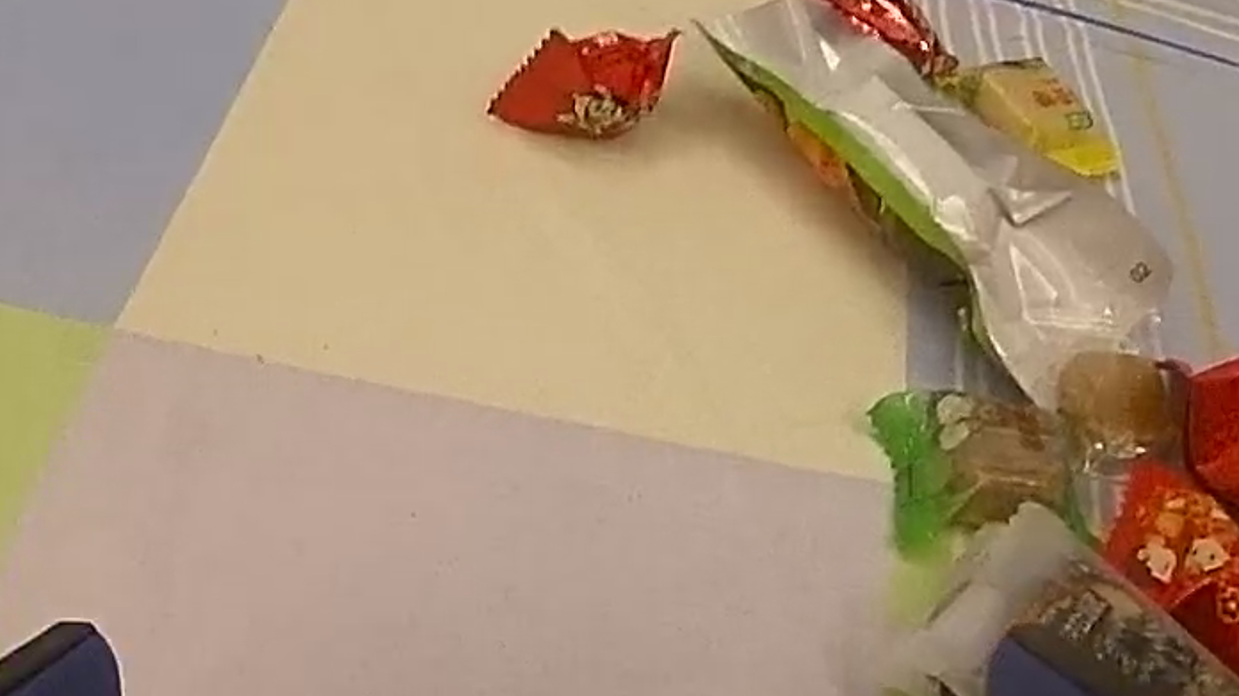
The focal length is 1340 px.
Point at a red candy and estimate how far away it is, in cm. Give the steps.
Pixel: (593, 82)
Edges: (504, 85), (663, 85)
Apparent size = 663 - 504 = 159 px
Real size ~ 3.3 cm
Distance = focal length * real size / apparent size = 1340 * 3.3 / 159 = 27.8 cm
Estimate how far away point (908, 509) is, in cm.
22.8
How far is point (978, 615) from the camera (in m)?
0.20
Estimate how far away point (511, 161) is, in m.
0.28
